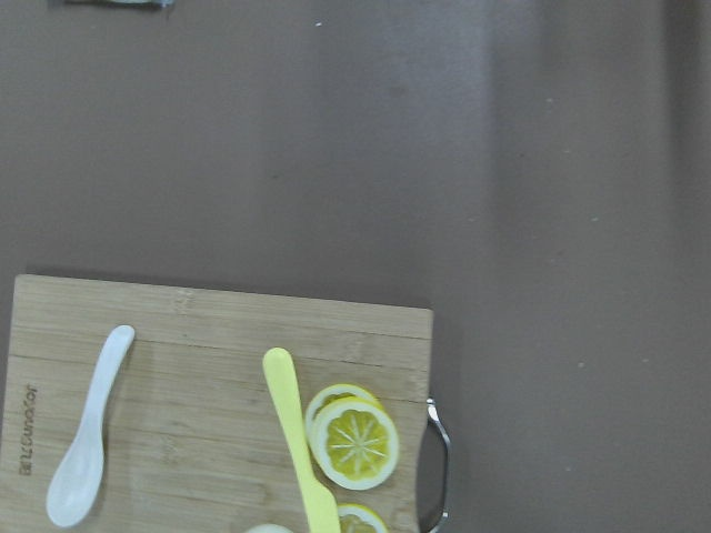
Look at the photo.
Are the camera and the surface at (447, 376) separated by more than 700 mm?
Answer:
Nope.
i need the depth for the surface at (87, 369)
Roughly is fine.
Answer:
Depth: 394 mm.
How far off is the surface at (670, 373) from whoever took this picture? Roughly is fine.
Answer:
354 mm.
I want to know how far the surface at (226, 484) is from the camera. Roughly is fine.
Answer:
374 mm, roughly.
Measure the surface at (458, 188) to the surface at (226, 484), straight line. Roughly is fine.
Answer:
276 mm or so.
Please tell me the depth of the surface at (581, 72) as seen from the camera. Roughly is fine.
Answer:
Its depth is about 369 mm.
